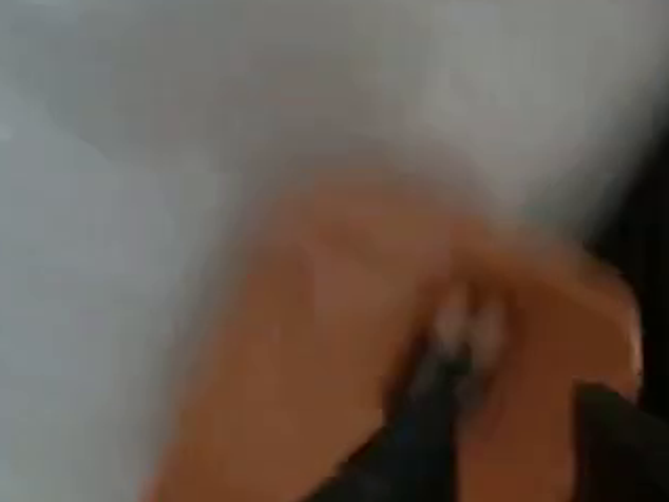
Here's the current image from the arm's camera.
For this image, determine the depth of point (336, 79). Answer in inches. 7.7 inches.
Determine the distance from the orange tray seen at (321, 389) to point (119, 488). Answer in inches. 3.2 inches.
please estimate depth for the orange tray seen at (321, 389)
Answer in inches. 9.0 inches.
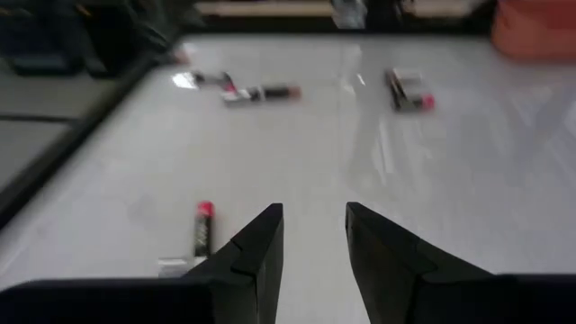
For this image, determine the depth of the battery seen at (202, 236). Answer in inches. 9.1 inches.
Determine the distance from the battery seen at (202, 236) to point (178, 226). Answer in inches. 1.2 inches.
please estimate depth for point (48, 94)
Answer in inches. 83.1 inches.
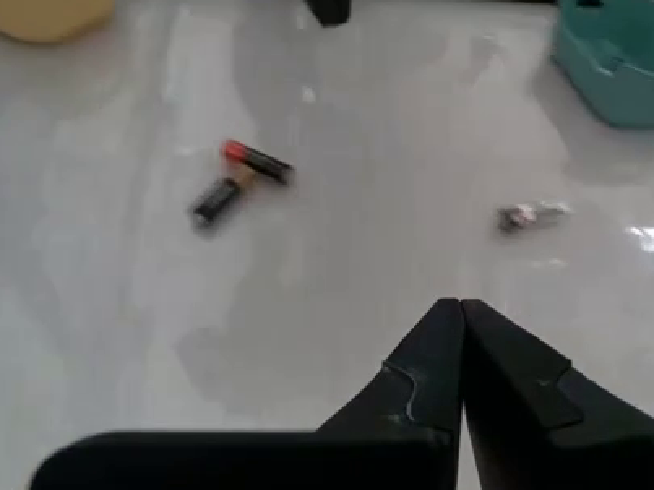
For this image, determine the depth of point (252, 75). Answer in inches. 17.0 inches.
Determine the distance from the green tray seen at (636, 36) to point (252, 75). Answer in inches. 14.4 inches.
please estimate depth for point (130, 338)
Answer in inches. 11.1 inches.
